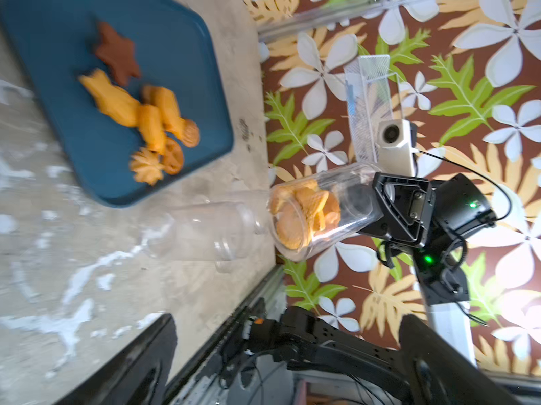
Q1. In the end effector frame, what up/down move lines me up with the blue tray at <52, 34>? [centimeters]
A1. 12.0cm up

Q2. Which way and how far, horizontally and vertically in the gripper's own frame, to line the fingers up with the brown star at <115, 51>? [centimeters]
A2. 17.9cm to the left; 11.1cm up

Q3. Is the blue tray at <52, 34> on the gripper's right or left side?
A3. left

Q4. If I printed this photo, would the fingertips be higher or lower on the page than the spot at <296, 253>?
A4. lower

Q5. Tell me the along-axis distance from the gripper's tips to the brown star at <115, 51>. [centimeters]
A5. roughly 21.3cm

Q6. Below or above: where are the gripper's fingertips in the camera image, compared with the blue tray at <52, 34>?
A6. below

